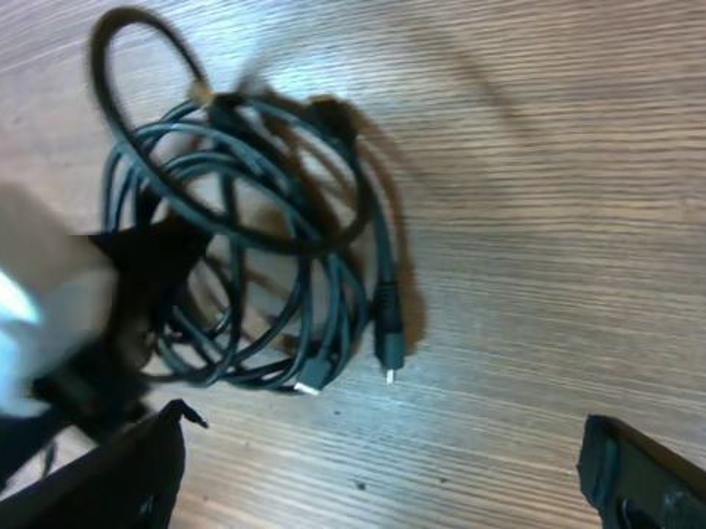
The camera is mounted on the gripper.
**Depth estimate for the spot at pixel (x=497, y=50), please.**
Relative to the camera, the spot at pixel (x=497, y=50) sits at a depth of 17.5 centimetres.

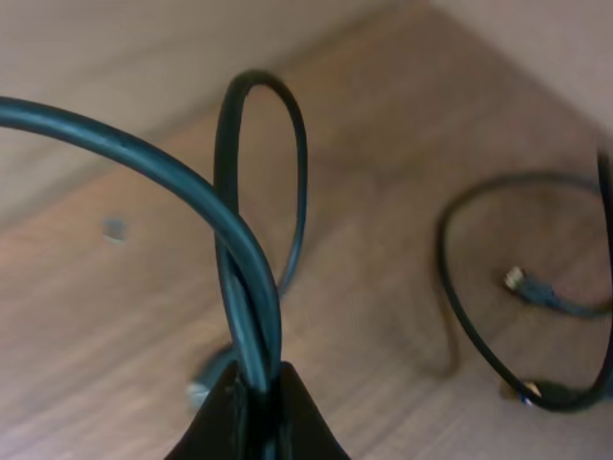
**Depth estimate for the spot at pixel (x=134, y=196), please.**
Relative to the camera, the spot at pixel (x=134, y=196) sits at a depth of 27.6 centimetres.

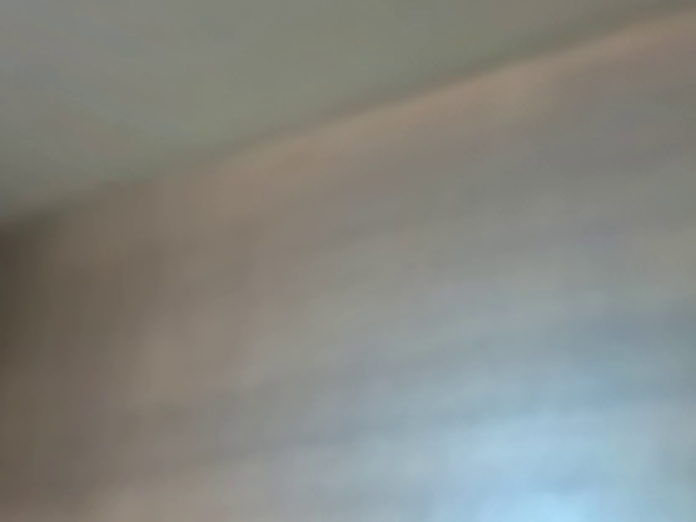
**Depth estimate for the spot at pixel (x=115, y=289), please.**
Relative to the camera, the spot at pixel (x=115, y=289) sits at a depth of 91.6 centimetres.

